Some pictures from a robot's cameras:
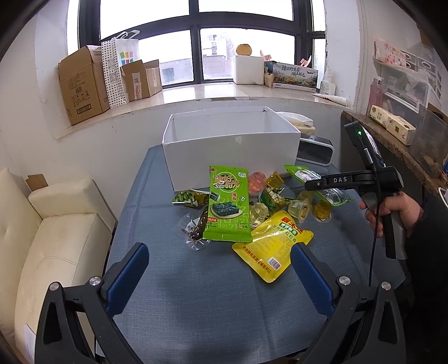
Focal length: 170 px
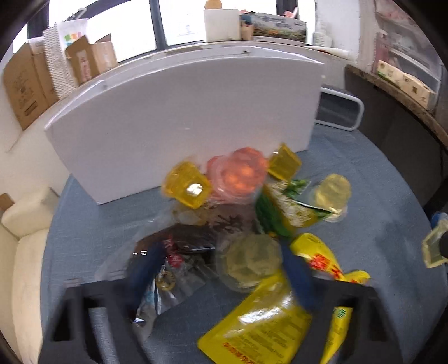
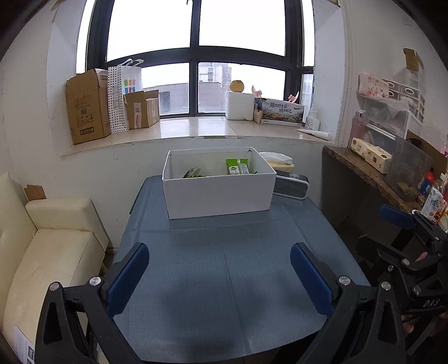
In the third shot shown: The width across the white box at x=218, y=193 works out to 0.281 m.
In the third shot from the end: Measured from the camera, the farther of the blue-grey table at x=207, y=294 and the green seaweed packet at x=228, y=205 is the green seaweed packet.
